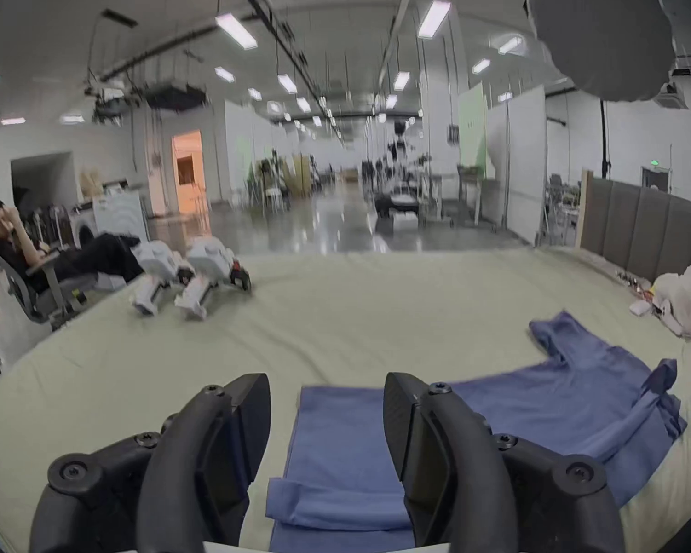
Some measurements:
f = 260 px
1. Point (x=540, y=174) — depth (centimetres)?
213
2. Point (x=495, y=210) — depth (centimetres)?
344
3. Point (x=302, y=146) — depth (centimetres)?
684
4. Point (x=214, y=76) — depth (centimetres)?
517
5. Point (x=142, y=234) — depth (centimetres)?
197
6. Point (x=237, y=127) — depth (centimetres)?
592
